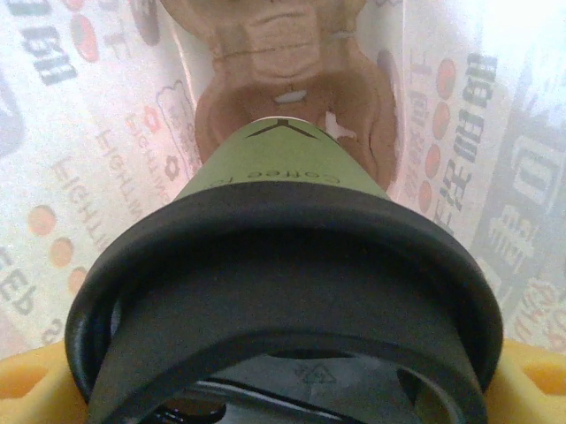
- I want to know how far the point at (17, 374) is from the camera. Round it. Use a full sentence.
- Along the camera's viewing axis, the point at (17, 374) is 0.07 m out.
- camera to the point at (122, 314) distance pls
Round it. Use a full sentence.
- The point at (122, 314) sits 0.06 m from the camera.
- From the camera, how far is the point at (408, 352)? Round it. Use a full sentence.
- The point at (408, 352) lies at roughly 0.05 m from the camera.
